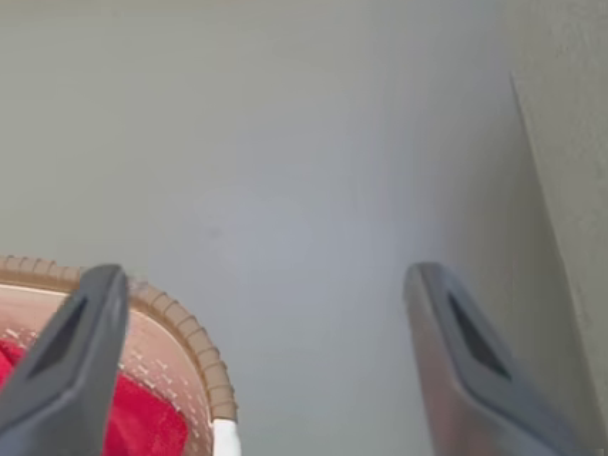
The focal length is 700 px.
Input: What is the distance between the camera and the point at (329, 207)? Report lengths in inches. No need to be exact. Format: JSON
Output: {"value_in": 17}
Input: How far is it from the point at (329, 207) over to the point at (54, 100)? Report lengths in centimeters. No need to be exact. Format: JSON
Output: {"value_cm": 22}
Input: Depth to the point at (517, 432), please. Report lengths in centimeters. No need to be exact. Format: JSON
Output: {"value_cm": 8}
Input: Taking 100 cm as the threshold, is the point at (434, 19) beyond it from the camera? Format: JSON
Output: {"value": false}
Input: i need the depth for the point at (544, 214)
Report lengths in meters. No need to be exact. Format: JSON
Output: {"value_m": 0.43}
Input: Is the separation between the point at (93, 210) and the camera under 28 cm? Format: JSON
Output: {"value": false}
